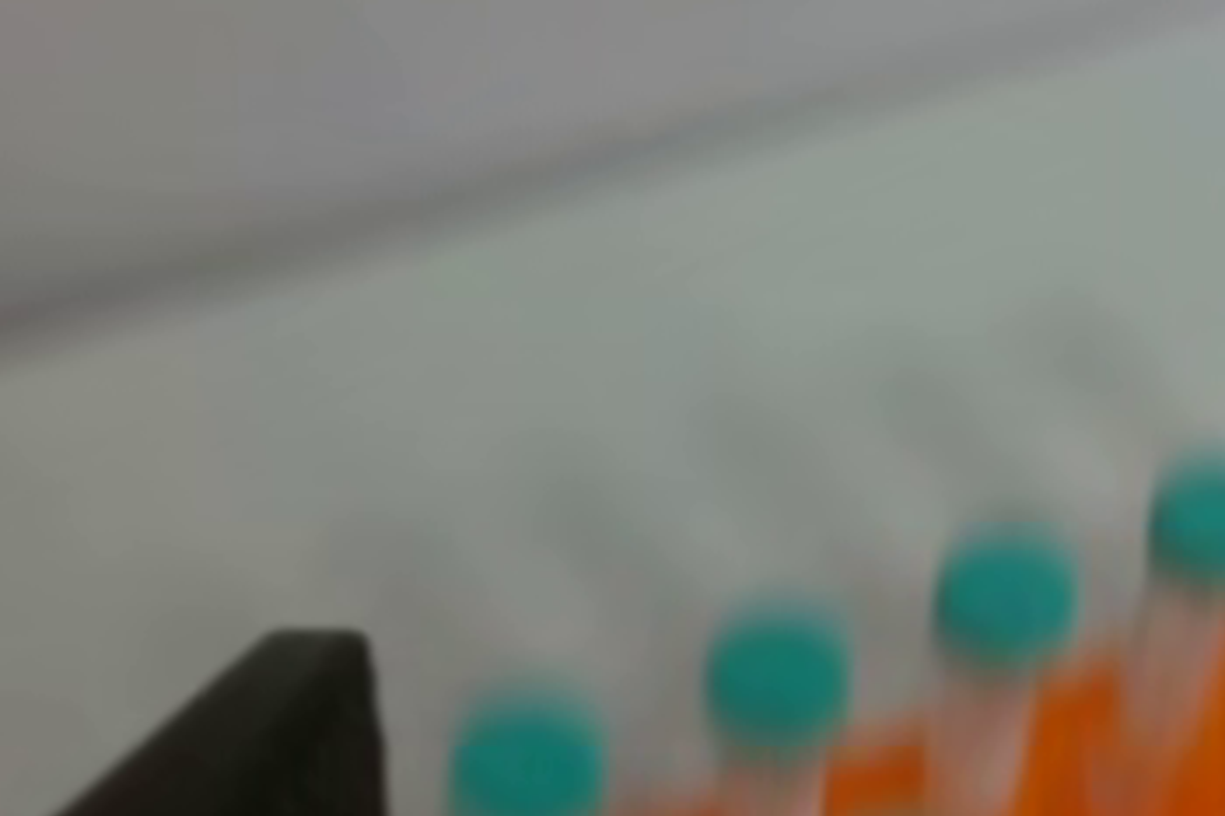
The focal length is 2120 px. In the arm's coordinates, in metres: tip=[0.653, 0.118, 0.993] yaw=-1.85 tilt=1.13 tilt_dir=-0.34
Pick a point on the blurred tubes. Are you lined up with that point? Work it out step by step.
Blurred tubes: at (1006, 604)
Spot straight below the gripper: below the picture
Gap right in the picture ≈ 0.036 m
Gap up in the picture ≈ 0.111 m
Picture right, in the arm's axes = (cos(yaw), sin(yaw)) = (cos(-1.85), sin(-1.85)) = (-0.276, -0.961)
Picture up, in the arm's axes = (-sin(yaw), cos(yaw)) = (0.961, -0.276)
Move = gap right × picture right + gap up × picture up = 0.036 × (-0.276, -0.961) + 0.111 × (0.961, -0.276) = (0.097, -0.065) m
Goal = tip + move = (0.653, 0.118) + (0.097, -0.065) = (0.750, 0.053) m
Distance to move = √(0.097² + (-0.065)²) = 0.117 m
Lined up (within 0.02 m)? 0.117 ≥ 0.02, so no
